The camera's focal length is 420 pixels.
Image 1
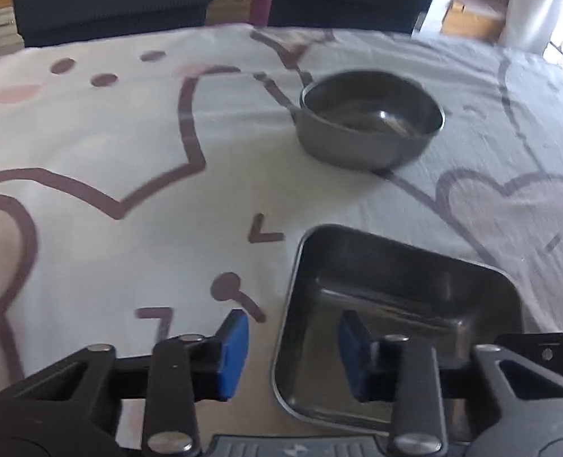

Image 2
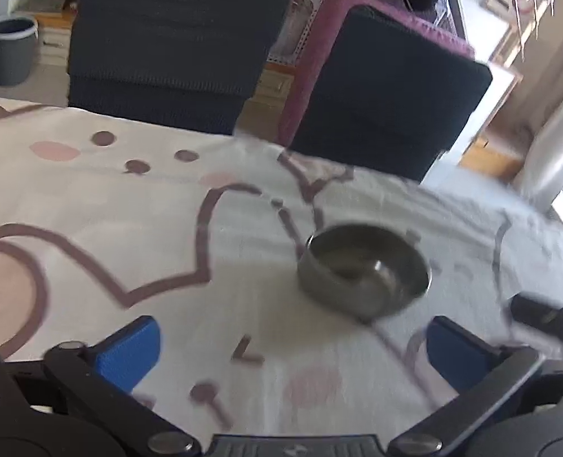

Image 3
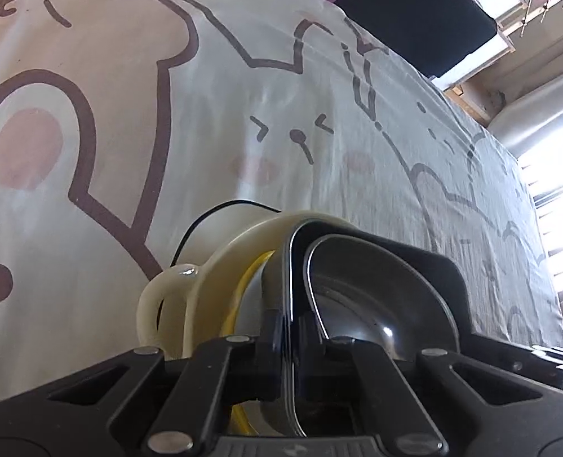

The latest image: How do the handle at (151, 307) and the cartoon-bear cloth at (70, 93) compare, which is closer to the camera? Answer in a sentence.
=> When the handle at (151, 307) and the cartoon-bear cloth at (70, 93) are compared by distance to the camera, the closer is the handle.
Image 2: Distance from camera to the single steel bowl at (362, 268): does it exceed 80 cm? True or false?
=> False
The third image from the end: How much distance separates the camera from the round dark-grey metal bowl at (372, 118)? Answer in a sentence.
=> The depth at the round dark-grey metal bowl at (372, 118) is 34.1 cm.
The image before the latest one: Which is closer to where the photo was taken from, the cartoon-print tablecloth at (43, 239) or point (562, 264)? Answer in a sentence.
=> In the depth comparison of the cartoon-print tablecloth at (43, 239) and point (562, 264), the closer one is the cartoon-print tablecloth at (43, 239).
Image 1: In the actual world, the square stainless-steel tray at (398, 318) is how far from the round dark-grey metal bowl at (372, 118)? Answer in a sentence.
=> The Euclidean distance from the square stainless-steel tray at (398, 318) to the round dark-grey metal bowl at (372, 118) measures 17.5 cm.
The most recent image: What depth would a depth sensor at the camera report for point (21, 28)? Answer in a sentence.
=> Point (21, 28) sits 24.3 cm from the camera.
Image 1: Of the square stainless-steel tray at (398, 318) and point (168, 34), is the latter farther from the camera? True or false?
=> True
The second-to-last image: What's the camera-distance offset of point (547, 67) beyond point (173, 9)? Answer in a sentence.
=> The offset in depth of point (547, 67) relative to point (173, 9) is 179.5 cm.
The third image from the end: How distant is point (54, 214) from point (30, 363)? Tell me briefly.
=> Straight-line distance, point (30, 363) to point (54, 214): 10.1 cm.
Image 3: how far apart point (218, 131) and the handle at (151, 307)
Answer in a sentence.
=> A straight line from point (218, 131) to the handle at (151, 307) would be 19.0 cm long.
